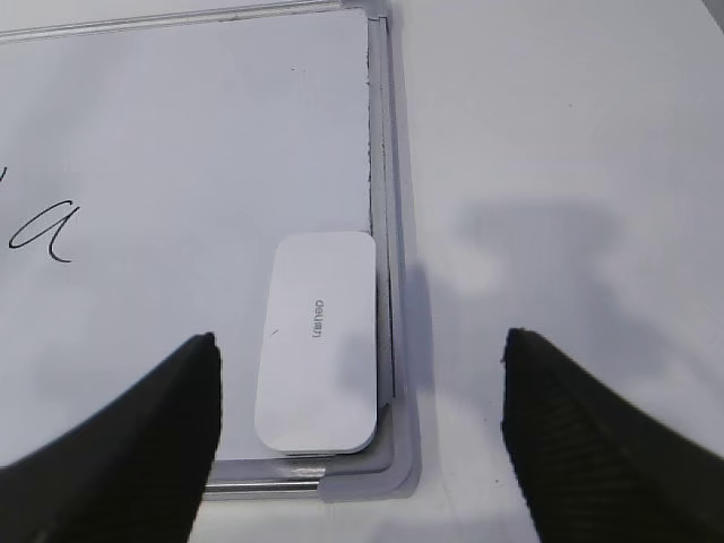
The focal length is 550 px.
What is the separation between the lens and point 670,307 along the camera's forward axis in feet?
1.058

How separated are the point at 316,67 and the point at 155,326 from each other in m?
0.258

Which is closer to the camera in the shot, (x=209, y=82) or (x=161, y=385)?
(x=161, y=385)

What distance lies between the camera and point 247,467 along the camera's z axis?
0.282m

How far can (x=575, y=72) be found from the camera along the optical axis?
44.6 centimetres

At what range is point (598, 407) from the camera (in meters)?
0.085

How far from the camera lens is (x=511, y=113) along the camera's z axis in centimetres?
42.6

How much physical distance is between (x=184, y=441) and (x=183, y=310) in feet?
0.867

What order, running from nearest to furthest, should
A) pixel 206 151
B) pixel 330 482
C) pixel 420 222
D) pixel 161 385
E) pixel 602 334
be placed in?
1. pixel 161 385
2. pixel 330 482
3. pixel 602 334
4. pixel 420 222
5. pixel 206 151

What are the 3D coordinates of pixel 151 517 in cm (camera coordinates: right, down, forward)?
(-3.1, 3.9, 8.1)

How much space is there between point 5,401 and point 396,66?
368mm

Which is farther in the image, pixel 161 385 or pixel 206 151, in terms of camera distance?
pixel 206 151

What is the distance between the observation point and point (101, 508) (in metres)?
0.068

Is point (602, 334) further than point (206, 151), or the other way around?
point (206, 151)

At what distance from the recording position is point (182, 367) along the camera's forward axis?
99mm

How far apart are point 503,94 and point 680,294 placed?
20.1 centimetres

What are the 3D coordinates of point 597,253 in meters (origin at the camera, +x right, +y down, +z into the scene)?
(0.145, 0.002, 0.348)

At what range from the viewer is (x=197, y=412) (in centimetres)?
10.1

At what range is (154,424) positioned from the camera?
8.4 centimetres

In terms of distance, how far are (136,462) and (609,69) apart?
46.4 centimetres

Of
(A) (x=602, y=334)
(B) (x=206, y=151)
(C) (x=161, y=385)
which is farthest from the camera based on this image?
(B) (x=206, y=151)

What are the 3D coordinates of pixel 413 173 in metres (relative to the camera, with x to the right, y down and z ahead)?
(0.035, -0.056, 0.399)

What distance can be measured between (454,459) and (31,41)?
1.787 feet
